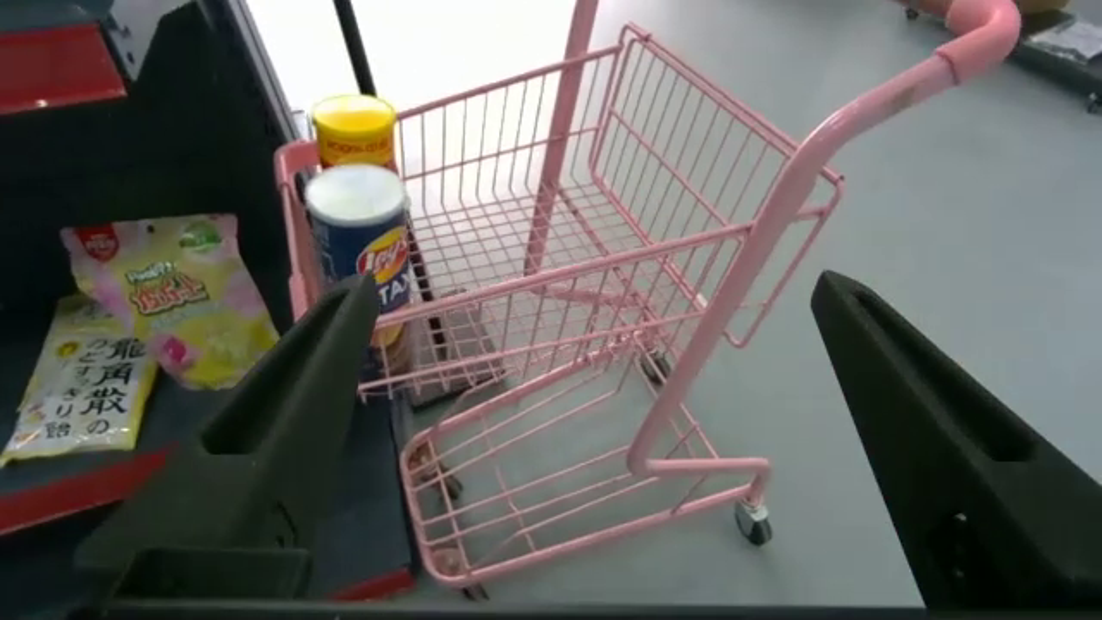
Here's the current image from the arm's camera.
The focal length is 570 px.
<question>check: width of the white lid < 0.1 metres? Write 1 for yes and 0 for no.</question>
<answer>1</answer>
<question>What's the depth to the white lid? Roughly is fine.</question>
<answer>Depth: 0.40 metres.</answer>
